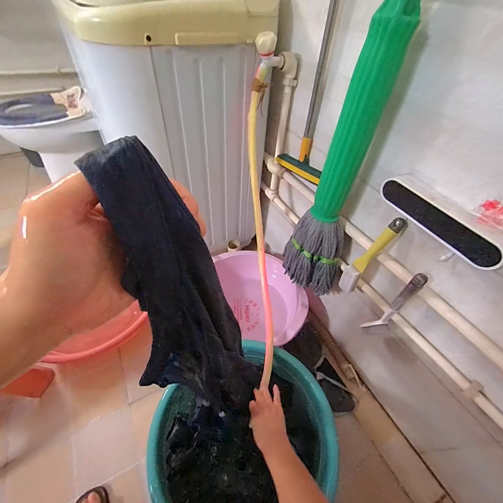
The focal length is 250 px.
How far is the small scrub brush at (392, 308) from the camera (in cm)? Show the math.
Edges: (366, 333), (427, 276)
Physical size across the view ≈ 18.9 cm
Size in pixels = √((427 - 366)² + (333 - 276)²) = 83 px
Distance = focal length × physical size / size in pixels = 250 × 18.9 / 83 = 56.9 cm
